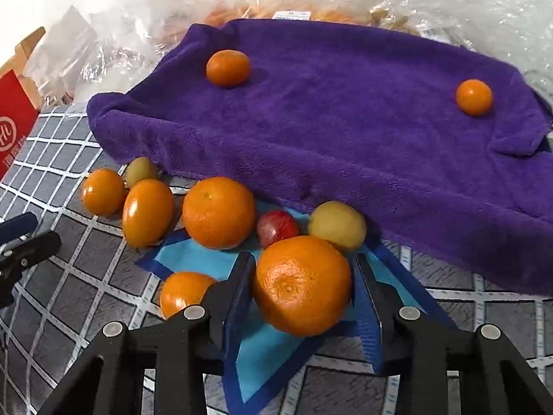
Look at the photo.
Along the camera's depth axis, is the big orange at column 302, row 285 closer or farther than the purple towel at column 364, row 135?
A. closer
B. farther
A
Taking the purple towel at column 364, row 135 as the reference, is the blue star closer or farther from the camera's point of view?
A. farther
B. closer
B
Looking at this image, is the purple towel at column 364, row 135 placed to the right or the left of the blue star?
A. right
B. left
A
